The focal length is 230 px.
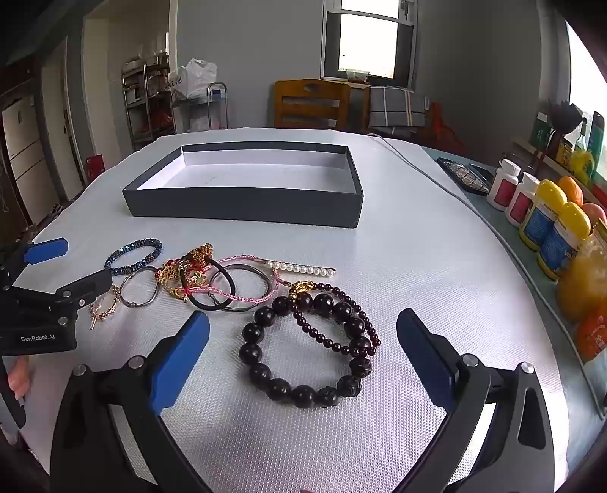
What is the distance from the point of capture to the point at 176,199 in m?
0.23

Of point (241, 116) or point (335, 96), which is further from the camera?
point (241, 116)

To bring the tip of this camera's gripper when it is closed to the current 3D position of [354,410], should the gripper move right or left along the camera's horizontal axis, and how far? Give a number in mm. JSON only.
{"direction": "right", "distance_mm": 31}

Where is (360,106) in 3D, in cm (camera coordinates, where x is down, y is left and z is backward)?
(-73.6, -31.0, -101.7)

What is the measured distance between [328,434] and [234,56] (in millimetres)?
1511

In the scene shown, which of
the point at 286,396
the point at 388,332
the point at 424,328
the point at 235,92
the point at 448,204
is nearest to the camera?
the point at 424,328

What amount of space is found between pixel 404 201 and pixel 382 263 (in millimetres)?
140

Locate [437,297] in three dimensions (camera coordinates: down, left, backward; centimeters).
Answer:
(4.3, -11.9, -17.6)

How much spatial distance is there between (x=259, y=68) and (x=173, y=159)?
1.08m

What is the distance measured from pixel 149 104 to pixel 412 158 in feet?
8.16

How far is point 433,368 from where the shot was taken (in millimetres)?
68

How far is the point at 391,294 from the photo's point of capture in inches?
7.06

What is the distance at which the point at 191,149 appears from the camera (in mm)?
355

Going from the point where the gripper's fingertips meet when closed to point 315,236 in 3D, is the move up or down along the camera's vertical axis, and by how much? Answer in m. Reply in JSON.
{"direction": "up", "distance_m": 0.049}

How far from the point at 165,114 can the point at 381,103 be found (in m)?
2.15

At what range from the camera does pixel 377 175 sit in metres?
0.36

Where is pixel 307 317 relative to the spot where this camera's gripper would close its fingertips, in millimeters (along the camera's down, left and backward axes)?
(13, -4, -34)

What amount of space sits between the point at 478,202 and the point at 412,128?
868 millimetres

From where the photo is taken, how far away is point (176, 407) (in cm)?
10.5

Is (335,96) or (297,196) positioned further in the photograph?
(335,96)

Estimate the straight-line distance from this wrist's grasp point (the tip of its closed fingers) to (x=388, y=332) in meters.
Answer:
0.07

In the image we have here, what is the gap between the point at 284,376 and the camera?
129mm

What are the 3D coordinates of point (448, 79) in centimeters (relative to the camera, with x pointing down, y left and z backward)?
(-91.0, -79.4, -81.4)

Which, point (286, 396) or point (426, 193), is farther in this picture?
point (426, 193)

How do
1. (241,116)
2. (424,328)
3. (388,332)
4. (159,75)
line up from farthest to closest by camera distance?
(159,75) > (241,116) > (388,332) > (424,328)

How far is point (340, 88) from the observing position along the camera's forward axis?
97.0cm

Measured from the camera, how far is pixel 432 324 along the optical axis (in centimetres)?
15.6
